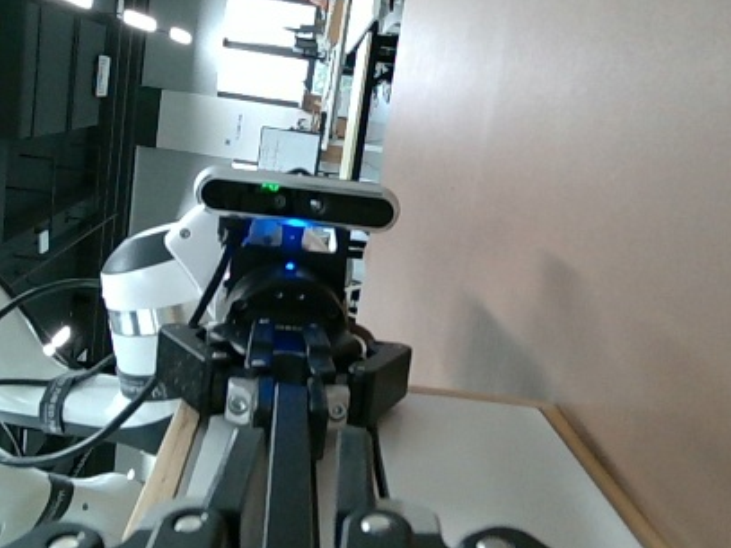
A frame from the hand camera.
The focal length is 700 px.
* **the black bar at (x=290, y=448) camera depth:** 224 mm
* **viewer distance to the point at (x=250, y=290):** 367 mm
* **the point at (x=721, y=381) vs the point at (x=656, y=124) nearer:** the point at (x=721, y=381)
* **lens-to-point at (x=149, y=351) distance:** 497 mm
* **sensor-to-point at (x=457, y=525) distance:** 271 mm
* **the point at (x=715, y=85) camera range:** 283 mm
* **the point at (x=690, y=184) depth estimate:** 295 mm
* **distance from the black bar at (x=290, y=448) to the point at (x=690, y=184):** 200 mm
